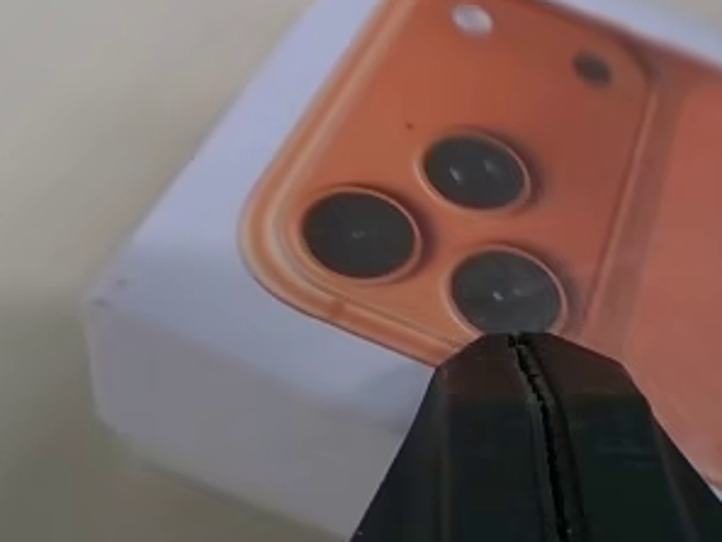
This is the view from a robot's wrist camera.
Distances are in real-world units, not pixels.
Query: how far away is point (638, 275) from point (528, 518)
Result: roughly 2.2 in
Query: Point (509, 81) — depth?
Result: roughly 5.0 in
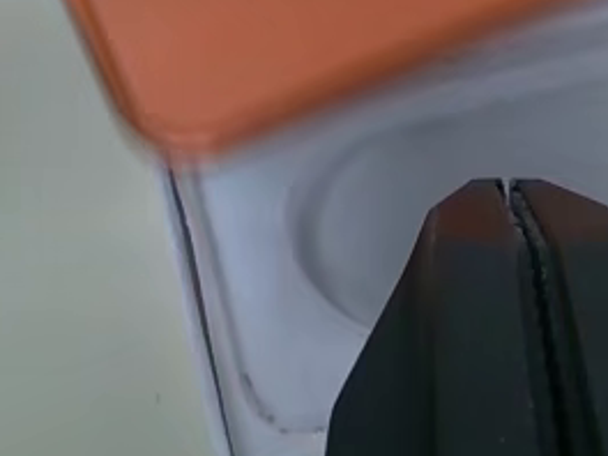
Query: how far away is point (162, 127) from point (238, 206)
Result: roughly 2.5 in
Query: Point (438, 210) — depth?
Result: roughly 3.3 in
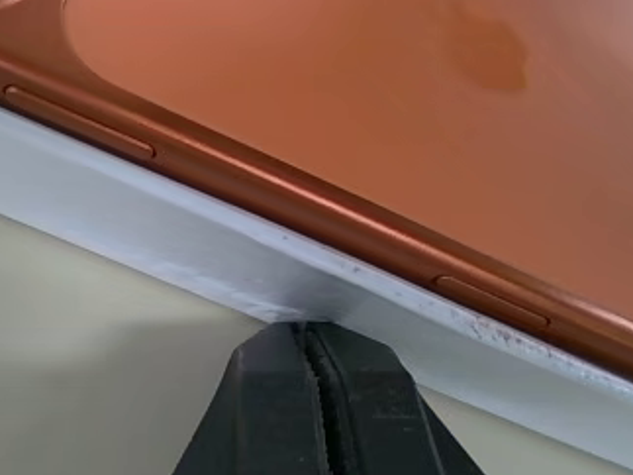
Query: how far away is point (26, 419) from point (147, 106)
Result: roughly 1.5 in
Query: Point (110, 207) — depth?
Result: roughly 3.4 in
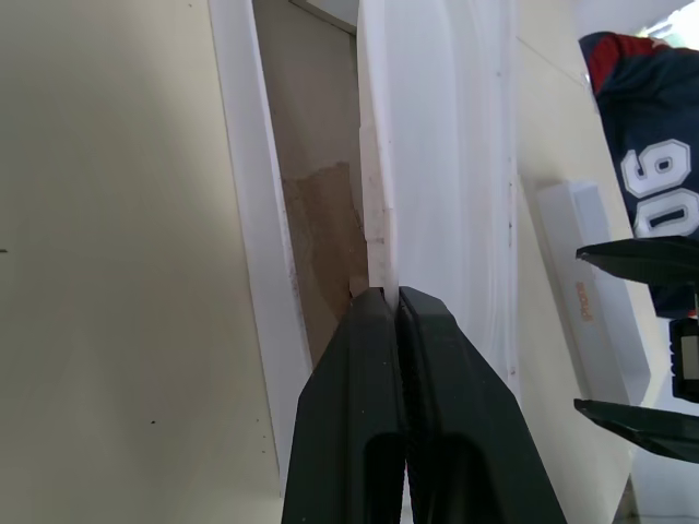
Query: how far away is point (573, 277) from point (618, 60)
Result: roughly 27.7 in
Query: Point (120, 443) — depth?
Result: roughly 4.0 in
